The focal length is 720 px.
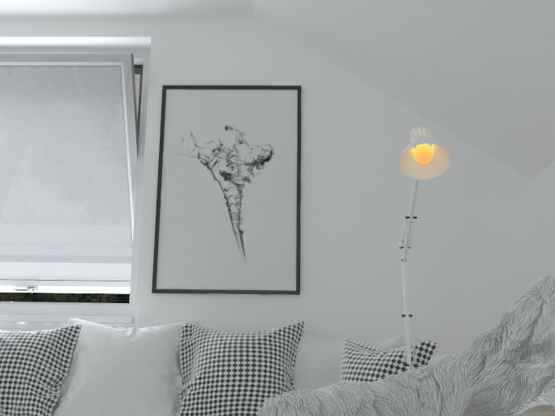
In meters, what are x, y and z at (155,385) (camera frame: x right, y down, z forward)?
(-0.49, 0.71, 2.87)

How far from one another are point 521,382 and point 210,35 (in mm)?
2624

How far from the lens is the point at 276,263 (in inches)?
138

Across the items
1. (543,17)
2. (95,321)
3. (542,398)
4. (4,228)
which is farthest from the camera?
(4,228)

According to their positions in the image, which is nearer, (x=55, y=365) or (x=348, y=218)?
(x=55, y=365)

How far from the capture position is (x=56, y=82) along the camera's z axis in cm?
369

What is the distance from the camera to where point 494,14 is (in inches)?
96.8

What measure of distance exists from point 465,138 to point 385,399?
6.90 feet

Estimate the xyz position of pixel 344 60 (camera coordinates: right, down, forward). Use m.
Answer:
(0.34, -0.74, 3.57)

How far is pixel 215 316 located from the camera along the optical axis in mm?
3473

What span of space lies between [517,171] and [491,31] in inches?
46.3

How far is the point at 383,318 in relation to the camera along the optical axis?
3.45m

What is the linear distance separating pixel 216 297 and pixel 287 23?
1408mm

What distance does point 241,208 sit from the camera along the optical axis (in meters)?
3.56

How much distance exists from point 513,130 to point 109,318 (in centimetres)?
206

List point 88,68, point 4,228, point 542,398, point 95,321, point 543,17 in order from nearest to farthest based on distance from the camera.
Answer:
point 542,398 → point 543,17 → point 95,321 → point 88,68 → point 4,228

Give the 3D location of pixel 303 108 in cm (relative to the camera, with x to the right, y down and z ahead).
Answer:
(13, -51, 367)

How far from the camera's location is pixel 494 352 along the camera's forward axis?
1.77 meters

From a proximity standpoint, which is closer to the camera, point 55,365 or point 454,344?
point 55,365

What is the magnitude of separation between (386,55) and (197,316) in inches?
60.1

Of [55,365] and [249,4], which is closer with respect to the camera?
[55,365]

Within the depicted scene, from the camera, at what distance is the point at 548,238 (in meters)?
3.31

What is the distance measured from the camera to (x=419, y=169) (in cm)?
193
